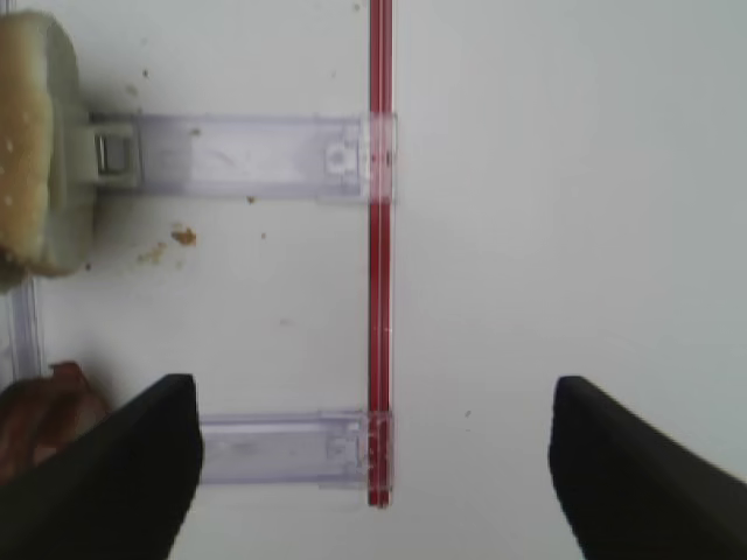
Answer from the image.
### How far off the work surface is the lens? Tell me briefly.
The lens's height over the work surface is 26.4cm.

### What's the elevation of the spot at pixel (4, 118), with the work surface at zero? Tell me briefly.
Relative to the work surface, the height of the spot at pixel (4, 118) is 8.4cm.

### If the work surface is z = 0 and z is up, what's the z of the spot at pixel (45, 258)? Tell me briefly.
The spot at pixel (45, 258) is 7.7cm above the work surface.

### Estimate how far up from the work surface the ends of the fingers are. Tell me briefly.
To bring its tips level with the work surface, the hand must descend 15.2cm.

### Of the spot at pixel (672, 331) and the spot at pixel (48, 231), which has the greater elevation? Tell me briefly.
The one that's higher is the spot at pixel (48, 231).

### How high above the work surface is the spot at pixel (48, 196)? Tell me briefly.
Measured up from the work surface, the spot at pixel (48, 196) is at 7.9cm.

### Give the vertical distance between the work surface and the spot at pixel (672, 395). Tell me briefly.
Measured up from the work surface, the spot at pixel (672, 395) is at 0.0cm.

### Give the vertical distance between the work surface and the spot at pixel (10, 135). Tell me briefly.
Relative to the work surface, the height of the spot at pixel (10, 135) is 8.4cm.

